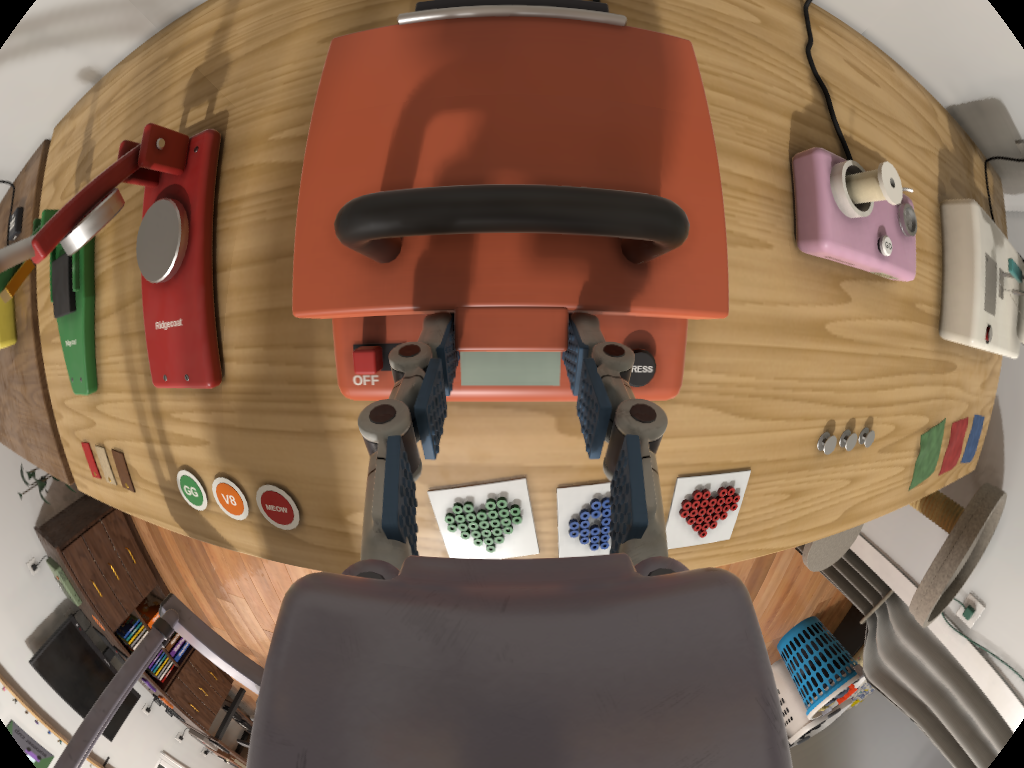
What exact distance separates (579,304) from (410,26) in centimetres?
16.5

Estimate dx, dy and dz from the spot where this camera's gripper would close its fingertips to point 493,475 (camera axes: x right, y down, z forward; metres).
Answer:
(-0.014, 0.081, 0.140)

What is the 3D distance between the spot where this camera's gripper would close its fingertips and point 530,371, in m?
0.068

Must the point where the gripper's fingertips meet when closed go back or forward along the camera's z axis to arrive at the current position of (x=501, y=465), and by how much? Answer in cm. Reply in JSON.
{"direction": "forward", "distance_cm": 13.8}

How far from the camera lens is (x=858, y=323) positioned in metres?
0.247

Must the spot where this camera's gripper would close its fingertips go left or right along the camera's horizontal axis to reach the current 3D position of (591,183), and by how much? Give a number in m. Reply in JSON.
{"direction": "right", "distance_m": 0.032}

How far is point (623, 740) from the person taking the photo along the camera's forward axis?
2.8 centimetres

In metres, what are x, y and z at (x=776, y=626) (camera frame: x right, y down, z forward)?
(1.604, 1.470, 1.481)

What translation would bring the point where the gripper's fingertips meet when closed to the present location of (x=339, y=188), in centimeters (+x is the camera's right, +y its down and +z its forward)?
(-7.3, -7.3, -1.1)

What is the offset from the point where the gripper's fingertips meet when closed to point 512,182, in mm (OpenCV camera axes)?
(0, -69, -10)

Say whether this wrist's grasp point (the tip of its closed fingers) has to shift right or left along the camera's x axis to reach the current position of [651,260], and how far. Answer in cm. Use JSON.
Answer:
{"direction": "right", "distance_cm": 5.6}

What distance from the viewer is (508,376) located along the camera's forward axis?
0.207 m

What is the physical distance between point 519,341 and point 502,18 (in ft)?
0.533

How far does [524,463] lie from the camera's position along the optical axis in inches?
10.91

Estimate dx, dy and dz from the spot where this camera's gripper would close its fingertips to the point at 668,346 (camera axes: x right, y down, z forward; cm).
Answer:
(9.2, -1.2, 6.4)

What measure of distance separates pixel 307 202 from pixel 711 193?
0.176m

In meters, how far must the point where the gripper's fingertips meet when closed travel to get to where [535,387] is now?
0.072

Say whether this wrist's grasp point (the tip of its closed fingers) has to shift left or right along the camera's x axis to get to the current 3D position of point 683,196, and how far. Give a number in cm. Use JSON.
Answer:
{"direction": "right", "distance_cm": 7.3}

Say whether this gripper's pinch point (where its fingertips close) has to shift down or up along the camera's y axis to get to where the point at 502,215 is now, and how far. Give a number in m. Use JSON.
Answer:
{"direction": "up", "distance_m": 0.034}

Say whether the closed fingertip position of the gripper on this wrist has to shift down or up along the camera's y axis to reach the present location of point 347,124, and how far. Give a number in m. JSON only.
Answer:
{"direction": "up", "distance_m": 0.105}
